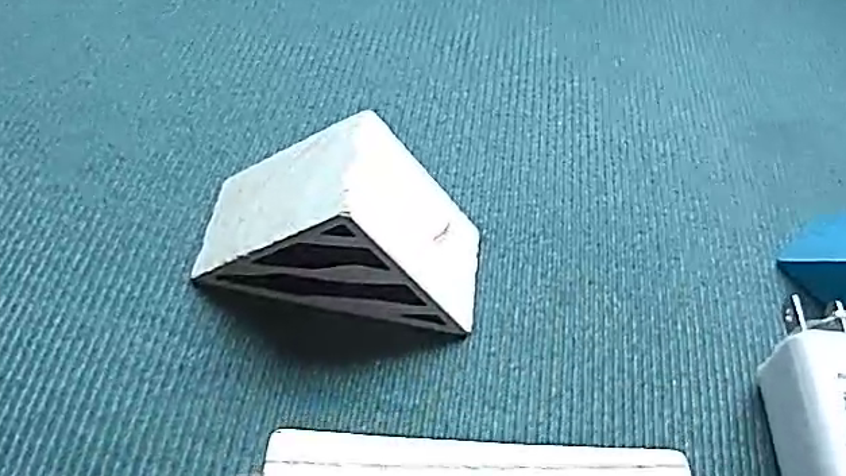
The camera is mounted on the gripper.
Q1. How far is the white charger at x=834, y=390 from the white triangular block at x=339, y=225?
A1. I'd say 10.3 centimeters.

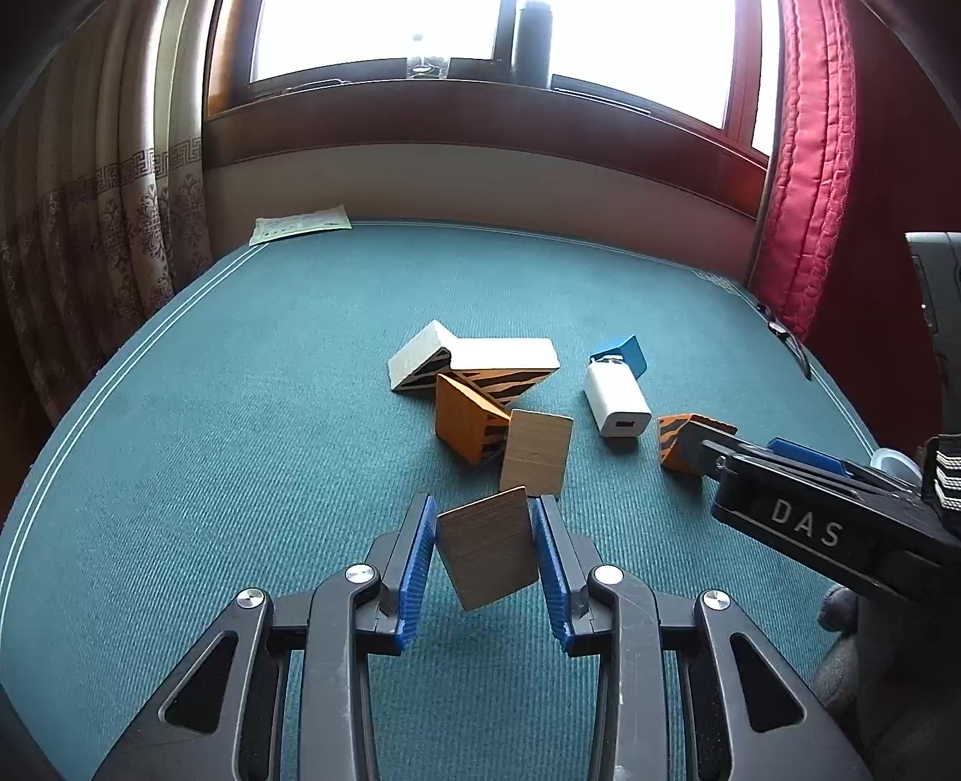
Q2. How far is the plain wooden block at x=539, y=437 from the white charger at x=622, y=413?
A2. I'd say 5.5 centimeters.

